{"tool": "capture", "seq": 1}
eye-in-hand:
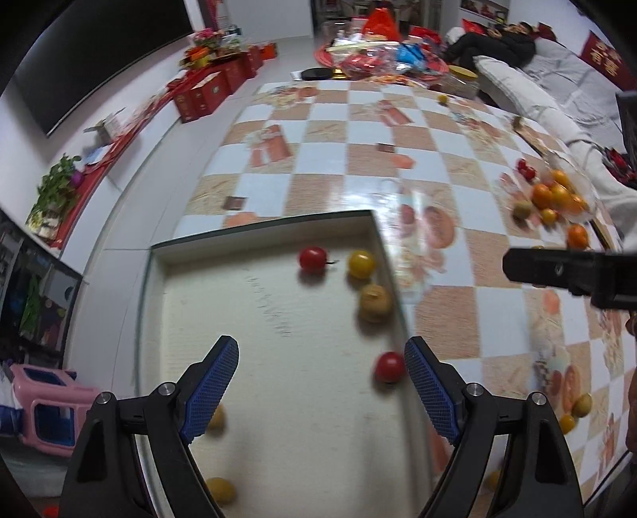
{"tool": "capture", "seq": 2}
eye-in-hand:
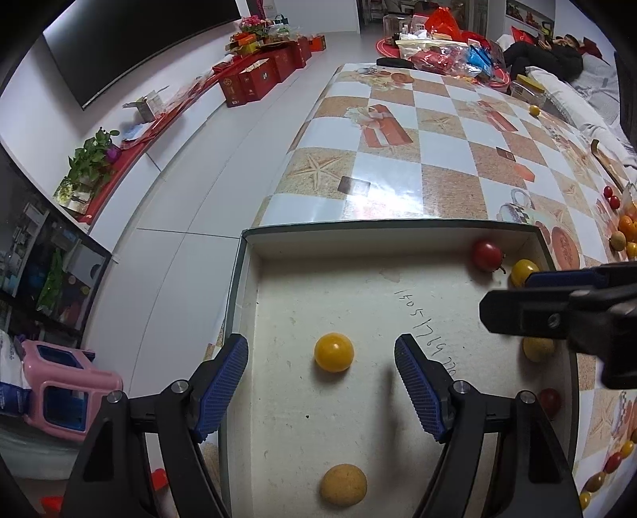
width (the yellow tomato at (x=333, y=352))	2.1 cm
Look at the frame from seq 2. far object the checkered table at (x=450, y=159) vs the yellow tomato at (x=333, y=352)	the checkered table
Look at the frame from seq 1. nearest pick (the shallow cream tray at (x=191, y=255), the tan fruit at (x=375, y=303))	the tan fruit
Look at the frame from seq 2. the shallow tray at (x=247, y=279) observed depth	14.3 cm
